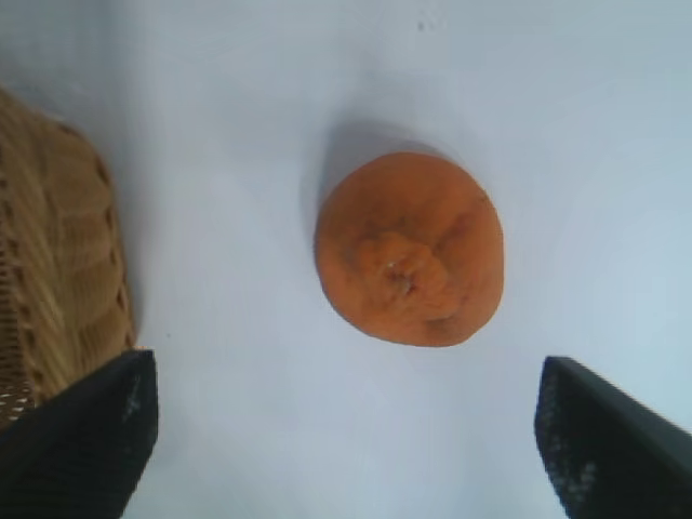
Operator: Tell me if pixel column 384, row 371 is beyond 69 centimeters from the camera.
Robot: nope
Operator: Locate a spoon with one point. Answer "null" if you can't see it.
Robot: null
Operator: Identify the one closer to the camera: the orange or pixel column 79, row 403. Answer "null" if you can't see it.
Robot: pixel column 79, row 403
